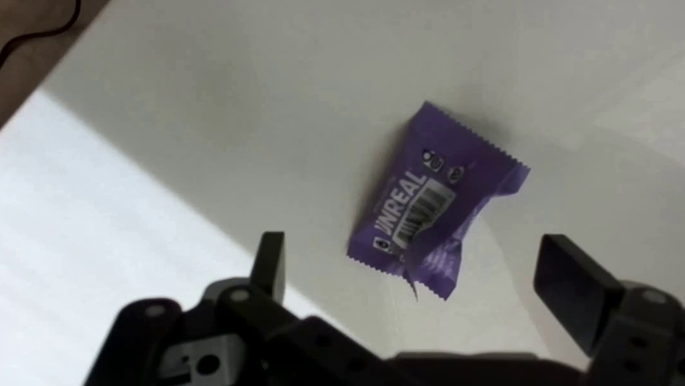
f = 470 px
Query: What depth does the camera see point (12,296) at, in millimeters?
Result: Point (12,296) appears at a camera distance of 221 mm.
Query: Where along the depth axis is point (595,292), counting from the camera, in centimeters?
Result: Relative to the camera, point (595,292) sits at a depth of 13.0 cm.
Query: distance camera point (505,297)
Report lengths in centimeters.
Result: The camera sees point (505,297) at a depth of 22.1 cm.
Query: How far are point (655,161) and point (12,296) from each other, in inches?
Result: Point (12,296) lies at a distance from point (655,161) of about 11.6 in.
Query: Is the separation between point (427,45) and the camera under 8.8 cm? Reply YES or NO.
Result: NO
